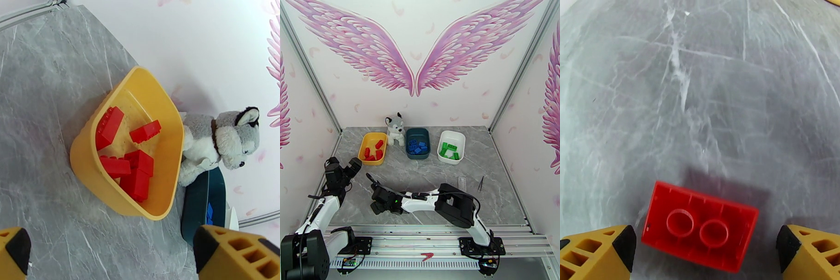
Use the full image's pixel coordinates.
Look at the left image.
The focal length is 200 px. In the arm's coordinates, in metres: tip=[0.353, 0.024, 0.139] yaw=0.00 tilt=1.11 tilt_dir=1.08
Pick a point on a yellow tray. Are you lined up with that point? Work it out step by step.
Yellow tray: pixel (86, 170)
Where the gripper would land, going straight down: (29, 228)
Error right in the picture ≈ 0.048 m
Error up in the picture ≈ 0.068 m
Picture right, in the arm's axes = (cos(yaw), sin(yaw)) = (cos(0.00), sin(0.00)) = (1.000, 0.000)
Picture up, in the arm's axes = (-sin(yaw), cos(yaw)) = (0.000, 1.000)
Move = error right × picture right + error up × picture up = 0.048 × (1.000, 0.000) + 0.068 × (0.000, 1.000) = (0.048, 0.068) m
Goal = tip + move = (0.353, 0.024) + (0.048, 0.068) = (0.401, 0.092) m
Length of the move = √(0.048² + 0.068²) = 0.083 m
Lined up (within 0.02 m)? 0.083 ≥ 0.02, so no
